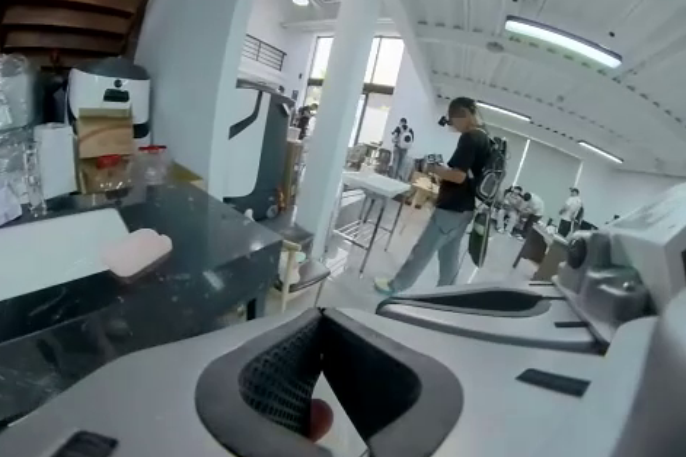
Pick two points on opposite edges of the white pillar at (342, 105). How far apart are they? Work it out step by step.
True size ~ 28.2 cm
Endpoints: (320, 100), (356, 108)
Size in the image = sqrt((356 - 320)**2 + (108 - 100)**2) = 37 px
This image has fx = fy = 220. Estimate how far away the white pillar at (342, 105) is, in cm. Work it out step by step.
Distance from the camera = focal length * true size / size in the image = 220 * 28.2 / 37 = 167.7 cm
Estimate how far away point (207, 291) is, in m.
0.39
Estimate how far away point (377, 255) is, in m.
2.36
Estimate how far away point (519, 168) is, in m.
4.37
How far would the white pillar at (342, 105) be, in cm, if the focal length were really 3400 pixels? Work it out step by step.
Distance from the camera = focal length * true size / size in the image = 3400 * 28.2 / 37 = 2591.4 cm
